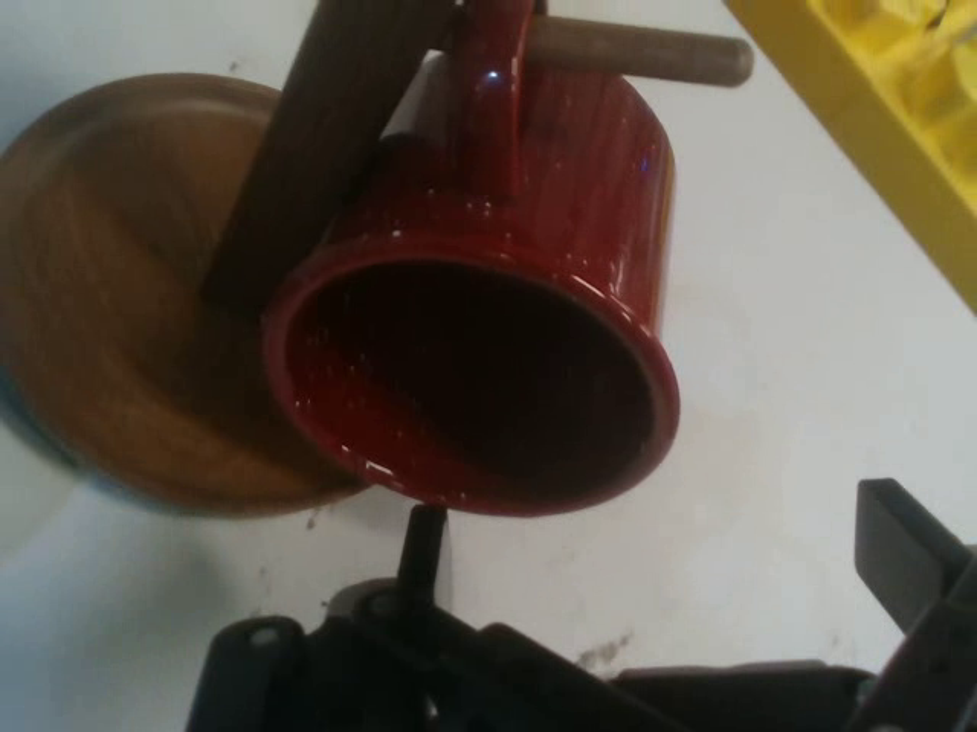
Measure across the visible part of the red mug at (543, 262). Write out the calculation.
True size ≈ 11.9 cm
Edge pixels: (397, 488), (646, 106)
Apparent size = √((646 - 397)² + (488 - 106)²) = 456 px
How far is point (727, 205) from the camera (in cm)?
43.1
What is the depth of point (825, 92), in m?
0.867
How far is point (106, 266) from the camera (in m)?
0.268
